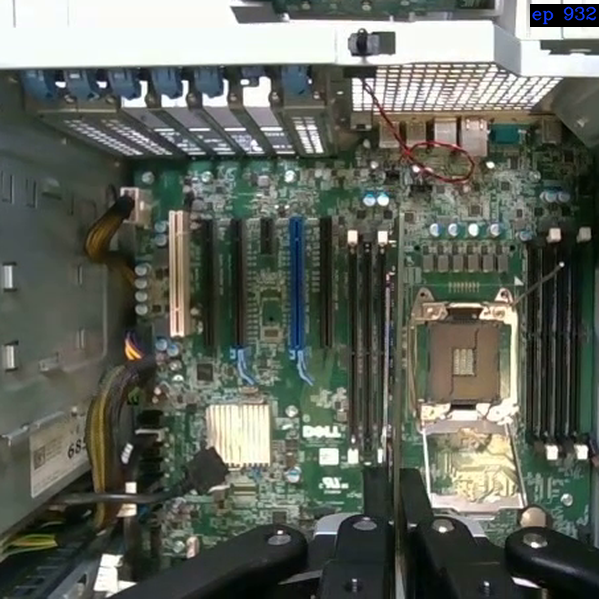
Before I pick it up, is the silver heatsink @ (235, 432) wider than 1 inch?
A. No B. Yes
B.
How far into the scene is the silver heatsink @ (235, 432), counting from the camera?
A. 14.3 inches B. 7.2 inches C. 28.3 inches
A.
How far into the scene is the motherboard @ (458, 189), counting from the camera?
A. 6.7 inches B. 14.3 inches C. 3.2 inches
B.
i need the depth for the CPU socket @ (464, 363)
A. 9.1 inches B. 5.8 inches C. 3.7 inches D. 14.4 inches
D.
